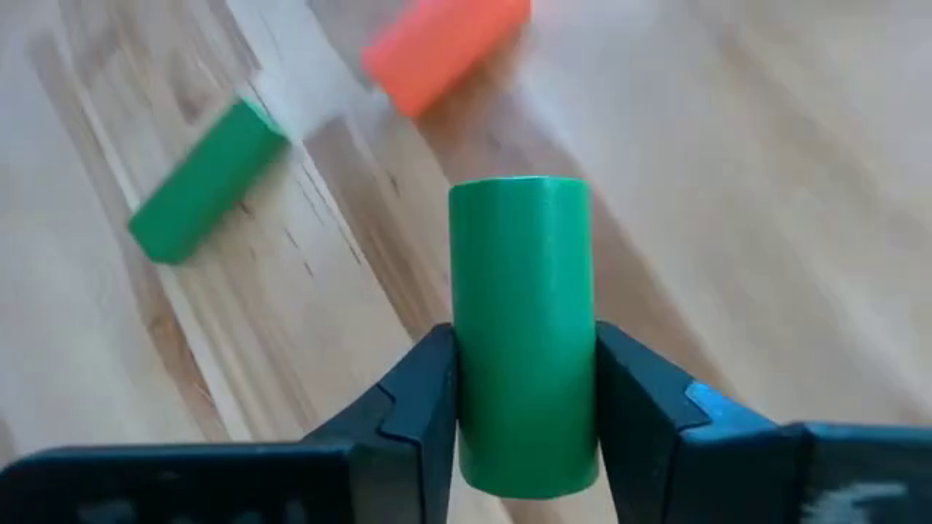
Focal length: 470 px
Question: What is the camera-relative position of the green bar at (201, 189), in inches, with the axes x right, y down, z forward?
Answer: (-4.4, -1.2, 7.6)

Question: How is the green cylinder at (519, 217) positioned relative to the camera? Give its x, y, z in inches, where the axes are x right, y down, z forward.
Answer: (0.3, -0.3, 3.5)

